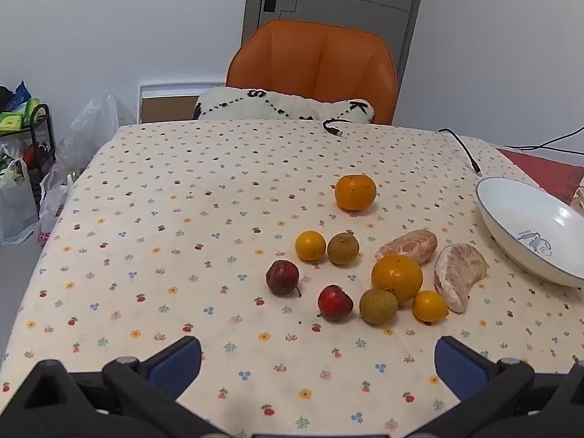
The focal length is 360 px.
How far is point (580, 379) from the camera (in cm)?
7.2
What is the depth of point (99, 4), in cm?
107.8
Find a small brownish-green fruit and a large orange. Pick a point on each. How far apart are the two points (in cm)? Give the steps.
Small brownish-green fruit: at (377, 305), depth ≈ 24.6 cm
Large orange: at (354, 191), depth ≈ 34.9 cm
Difference across the image ≈ 9.9 cm
Depth difference = 34.9 − 24.6 = 10.3 cm
Distance = √(difference across the image² + depth difference²) = √(9.9² + 10.3²) = 14.3 cm
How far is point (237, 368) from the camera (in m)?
0.21
